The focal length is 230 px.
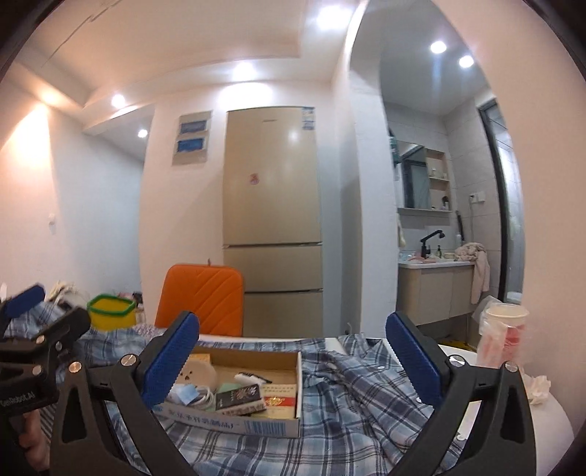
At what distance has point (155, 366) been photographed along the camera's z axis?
63 mm

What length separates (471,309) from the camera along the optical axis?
1.325 meters

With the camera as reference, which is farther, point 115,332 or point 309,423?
point 115,332

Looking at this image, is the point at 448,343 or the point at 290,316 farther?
the point at 448,343

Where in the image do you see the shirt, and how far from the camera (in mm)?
(352, 395), 288 mm

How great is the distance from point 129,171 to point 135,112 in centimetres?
127.2

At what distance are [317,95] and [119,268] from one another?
10.829 ft

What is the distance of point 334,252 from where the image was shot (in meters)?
1.719

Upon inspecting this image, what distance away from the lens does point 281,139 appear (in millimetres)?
1172

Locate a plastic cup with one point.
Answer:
(504,337)

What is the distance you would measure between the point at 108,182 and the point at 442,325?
4340mm

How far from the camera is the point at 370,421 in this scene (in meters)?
0.219

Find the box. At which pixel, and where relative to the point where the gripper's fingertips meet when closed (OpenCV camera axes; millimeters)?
[256, 421], offset (-44, 170, 75)

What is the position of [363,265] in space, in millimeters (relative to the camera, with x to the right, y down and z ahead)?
(418, 107, 1277)

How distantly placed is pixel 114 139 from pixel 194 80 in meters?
1.612

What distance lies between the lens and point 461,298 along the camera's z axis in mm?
1312

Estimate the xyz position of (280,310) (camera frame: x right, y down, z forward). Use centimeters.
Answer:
(-6.7, 34.0, 117.7)

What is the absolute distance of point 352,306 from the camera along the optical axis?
4.742ft

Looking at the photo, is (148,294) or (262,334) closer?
(262,334)

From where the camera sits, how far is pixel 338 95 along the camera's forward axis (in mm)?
1492
